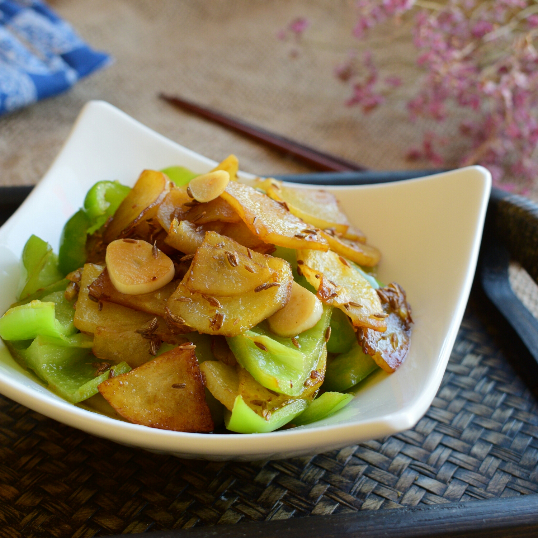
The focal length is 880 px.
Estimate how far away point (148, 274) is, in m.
0.28
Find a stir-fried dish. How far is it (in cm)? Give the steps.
Pixel: (208, 304)
Opposite edges: (18, 301), (408, 307)
Span in pixels = sqrt((408 - 18)^2 + (307 - 301)^2) = 390 px
Real span ≈ 12.5 cm
Distance = focal length * real span / span in pixels = 880 * 12.5 / 390 = 28.2 cm
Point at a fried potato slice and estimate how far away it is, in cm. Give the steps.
Pixel: (235, 305)
Opposite edges: (173, 319), (291, 287)
Span in pixels = sqrt((291 - 173)^2 + (319 - 287)^2) = 122 px
Real span ≈ 3.8 cm
Distance = focal length * real span / span in pixels = 880 * 3.8 / 122 = 27.4 cm
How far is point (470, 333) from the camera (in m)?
0.35
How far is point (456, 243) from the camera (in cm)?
31.9
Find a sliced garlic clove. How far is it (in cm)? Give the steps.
Pixel: (137, 266)
Opposite edges: (105, 256), (172, 277)
Span in pixels = sqrt((172 - 105)^2 + (277 - 256)^2) = 70 px
Real span ≈ 2.3 cm
Distance = focal length * real span / span in pixels = 880 * 2.3 / 70 = 28.9 cm
